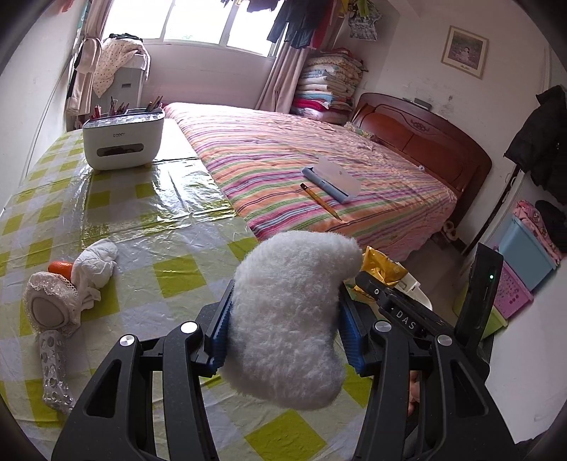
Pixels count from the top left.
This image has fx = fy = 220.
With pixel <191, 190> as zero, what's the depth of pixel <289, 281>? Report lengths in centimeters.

-30.1cm

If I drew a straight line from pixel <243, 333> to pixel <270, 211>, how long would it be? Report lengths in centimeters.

34.9cm

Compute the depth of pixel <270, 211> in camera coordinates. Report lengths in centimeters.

42.2cm

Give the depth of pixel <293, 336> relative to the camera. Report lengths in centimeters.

8.2cm

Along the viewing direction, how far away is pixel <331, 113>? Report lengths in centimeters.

231.7cm

